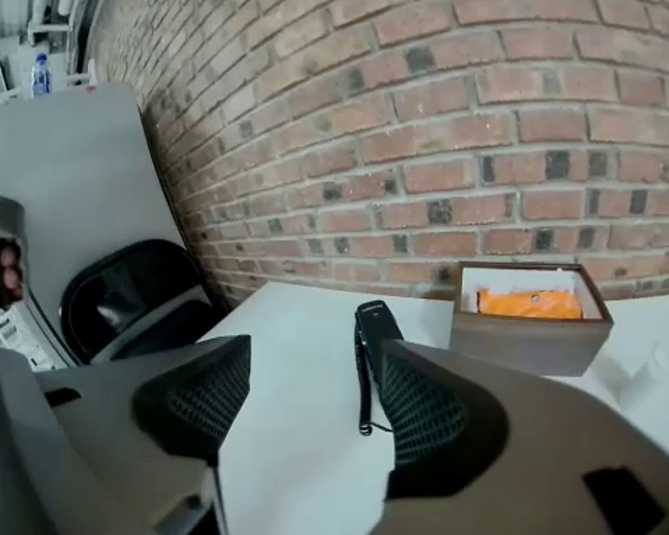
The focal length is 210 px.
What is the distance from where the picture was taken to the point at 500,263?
0.987 ft

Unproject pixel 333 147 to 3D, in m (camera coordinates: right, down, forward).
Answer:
(0.000, -0.215, 0.341)

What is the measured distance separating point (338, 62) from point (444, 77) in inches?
6.72

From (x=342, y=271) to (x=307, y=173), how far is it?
23.1 centimetres

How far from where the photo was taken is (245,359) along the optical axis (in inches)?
3.62

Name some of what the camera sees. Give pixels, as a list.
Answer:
- telephone [375,324]
- box [531,310]

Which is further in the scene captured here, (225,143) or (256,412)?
(225,143)

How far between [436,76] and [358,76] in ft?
0.399

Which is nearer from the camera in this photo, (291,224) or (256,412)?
(256,412)

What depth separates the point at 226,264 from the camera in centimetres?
70.8

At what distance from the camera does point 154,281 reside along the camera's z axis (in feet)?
1.608

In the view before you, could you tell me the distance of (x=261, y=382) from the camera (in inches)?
13.04

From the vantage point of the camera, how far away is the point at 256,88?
32.2cm

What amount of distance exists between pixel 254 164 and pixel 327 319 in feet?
1.268

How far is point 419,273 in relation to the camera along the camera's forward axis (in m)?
0.407

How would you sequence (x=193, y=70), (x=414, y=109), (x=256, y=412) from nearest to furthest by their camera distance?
(x=414, y=109) → (x=256, y=412) → (x=193, y=70)

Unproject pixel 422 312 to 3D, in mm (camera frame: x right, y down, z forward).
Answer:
(167, 87, 391)

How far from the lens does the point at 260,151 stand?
0.404 m
